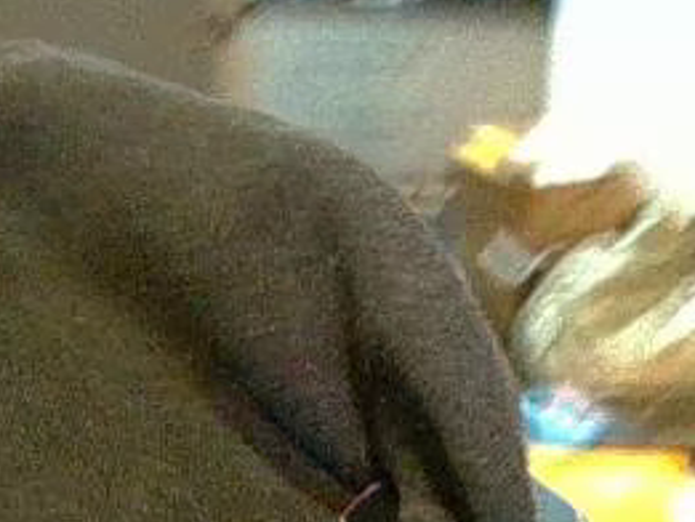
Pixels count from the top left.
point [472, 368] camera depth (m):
0.087
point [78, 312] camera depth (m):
0.116
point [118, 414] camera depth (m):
0.109
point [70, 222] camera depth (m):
0.118
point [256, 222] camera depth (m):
0.101
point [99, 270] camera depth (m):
0.115
